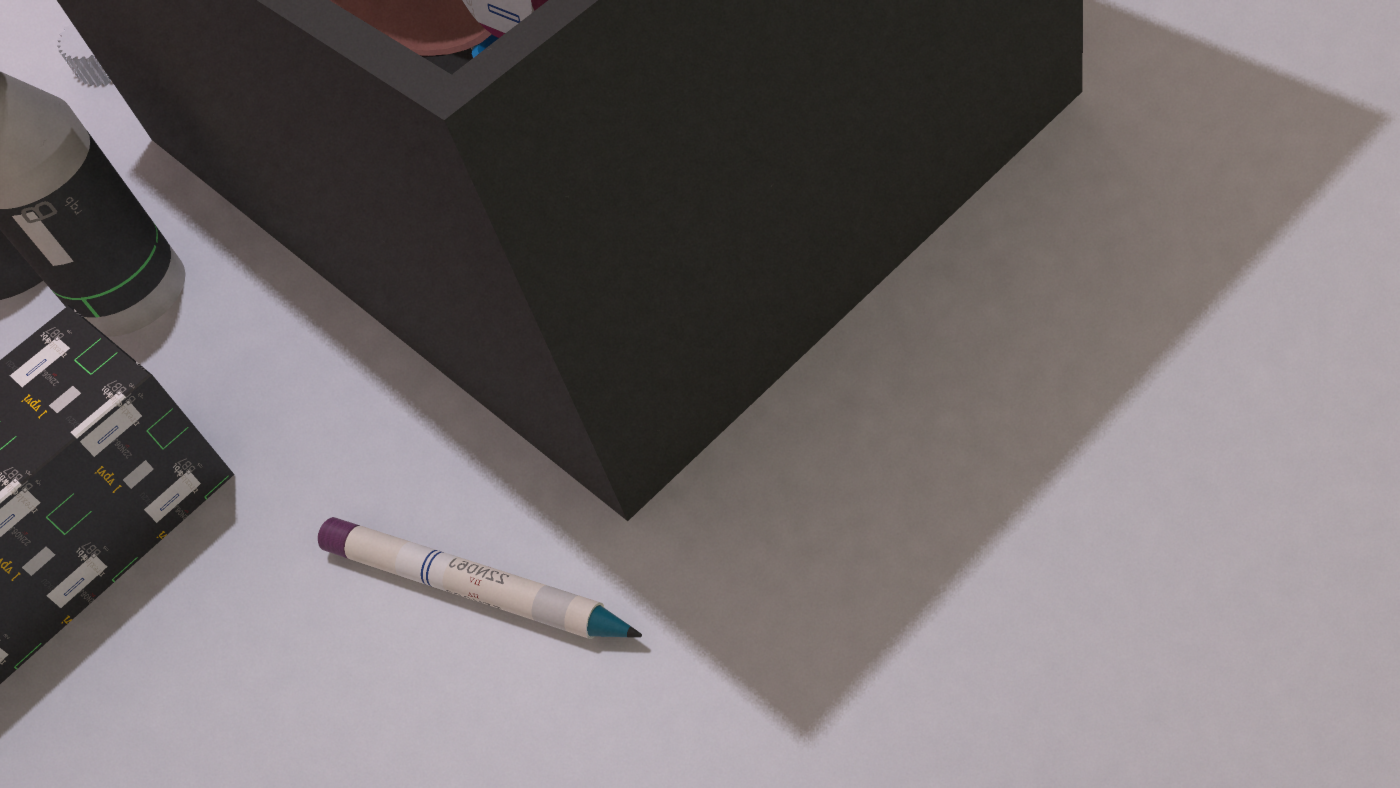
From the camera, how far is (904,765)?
19.73 inches

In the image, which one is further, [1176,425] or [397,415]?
[397,415]

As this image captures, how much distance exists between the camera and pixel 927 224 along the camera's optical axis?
63.8 cm

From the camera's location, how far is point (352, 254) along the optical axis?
624 millimetres

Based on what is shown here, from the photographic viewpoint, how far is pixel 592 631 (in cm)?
54.7

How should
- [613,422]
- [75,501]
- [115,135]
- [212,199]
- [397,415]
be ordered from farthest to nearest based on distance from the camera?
[115,135] → [212,199] → [397,415] → [75,501] → [613,422]

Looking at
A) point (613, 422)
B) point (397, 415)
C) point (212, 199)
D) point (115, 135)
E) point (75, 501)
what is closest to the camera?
point (613, 422)

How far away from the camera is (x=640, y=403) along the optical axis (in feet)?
1.808

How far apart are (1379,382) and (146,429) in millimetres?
491

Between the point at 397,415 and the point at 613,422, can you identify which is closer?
the point at 613,422

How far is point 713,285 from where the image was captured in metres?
0.547

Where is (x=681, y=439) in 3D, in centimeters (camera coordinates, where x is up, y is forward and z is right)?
(-1.8, 58.4, -0.7)

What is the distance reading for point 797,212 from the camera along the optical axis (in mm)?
562

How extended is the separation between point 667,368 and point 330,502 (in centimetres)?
17.2

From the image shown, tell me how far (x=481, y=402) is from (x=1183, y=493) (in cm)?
29.5

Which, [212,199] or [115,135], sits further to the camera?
[115,135]

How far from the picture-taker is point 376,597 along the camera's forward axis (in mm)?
588

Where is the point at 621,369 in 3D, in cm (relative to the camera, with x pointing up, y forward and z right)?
(0.9, 53.2, -2.9)

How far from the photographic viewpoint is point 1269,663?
49.7 cm

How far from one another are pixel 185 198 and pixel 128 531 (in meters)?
0.225

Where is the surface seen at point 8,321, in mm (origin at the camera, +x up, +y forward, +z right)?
(37, 735, -352)

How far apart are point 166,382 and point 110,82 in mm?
253

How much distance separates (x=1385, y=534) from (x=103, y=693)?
0.498 m
